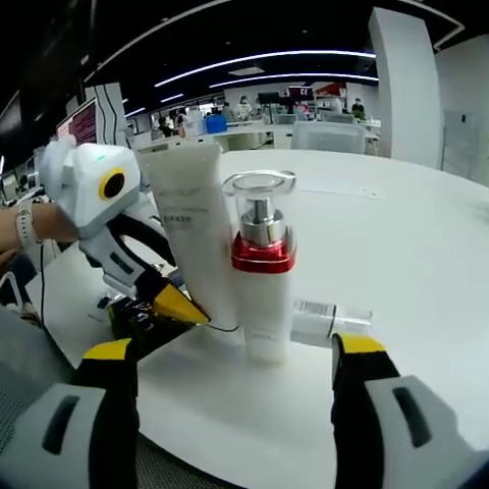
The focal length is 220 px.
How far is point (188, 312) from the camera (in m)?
0.165
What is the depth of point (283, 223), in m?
0.116
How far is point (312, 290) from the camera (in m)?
0.249
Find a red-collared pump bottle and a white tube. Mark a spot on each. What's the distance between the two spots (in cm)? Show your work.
Red-collared pump bottle: at (264, 234), depth: about 11.4 cm
White tube: at (182, 173), depth: about 11.7 cm
Offset in the image plane: about 5.8 cm
Depth offset = 11.7 - 11.4 = 0.3 cm
Total distance = sqrt(offset in the image plane^2 + depth offset^2) = sqrt(5.8^2 + 0.3^2) = 5.8 cm
